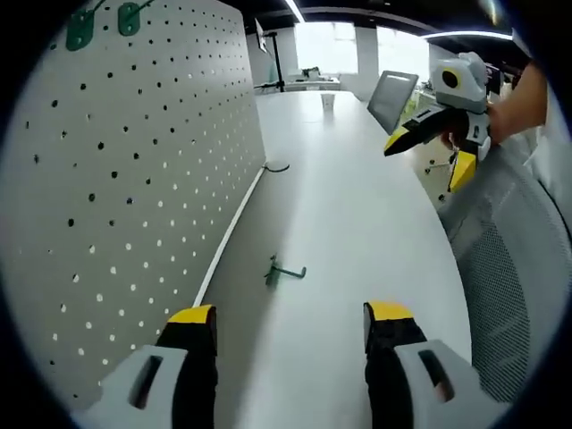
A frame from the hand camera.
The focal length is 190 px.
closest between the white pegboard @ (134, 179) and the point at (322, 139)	white pegboard @ (134, 179)
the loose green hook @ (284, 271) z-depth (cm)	22.5
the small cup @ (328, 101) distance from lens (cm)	78.3
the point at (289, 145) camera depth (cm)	50.9
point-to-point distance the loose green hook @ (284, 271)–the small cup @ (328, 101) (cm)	86.9
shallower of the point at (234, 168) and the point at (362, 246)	point at (362, 246)
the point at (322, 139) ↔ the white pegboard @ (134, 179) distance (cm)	50.5
